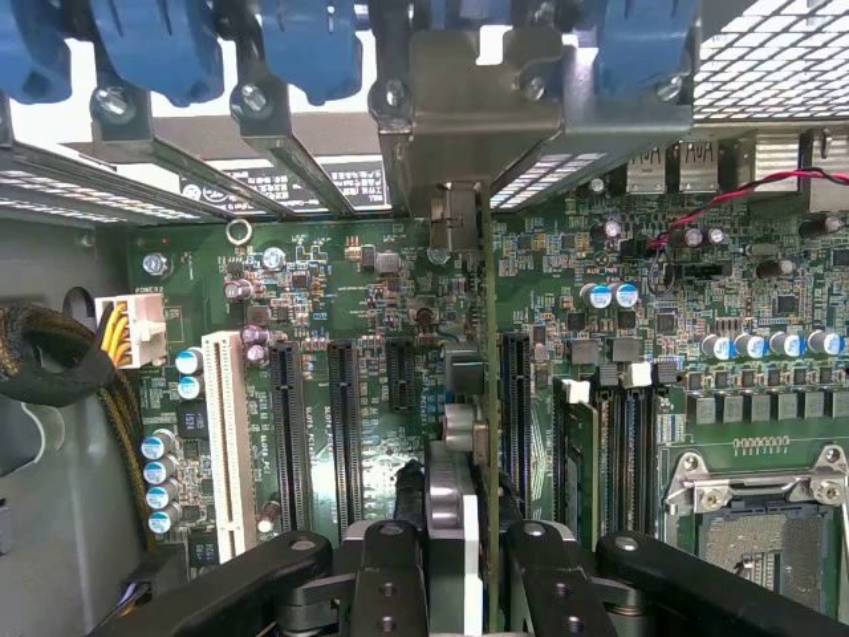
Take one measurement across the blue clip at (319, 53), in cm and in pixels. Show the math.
Physical size ≈ 1.2 cm
Edges: (264, 53), (361, 53)
Size in the image = 361 - 264 = 97 px
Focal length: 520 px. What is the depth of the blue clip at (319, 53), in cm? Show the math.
Depth = focal length × physical size / size in the image = 520 × 1.2 / 97 = 6.4 cm
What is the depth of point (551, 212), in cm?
18.6
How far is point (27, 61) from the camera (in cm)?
6.5
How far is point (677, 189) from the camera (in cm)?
17.2
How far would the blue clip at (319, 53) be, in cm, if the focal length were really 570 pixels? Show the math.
Depth = focal length × physical size / size in the image = 570 × 1.2 / 97 = 7.1 cm
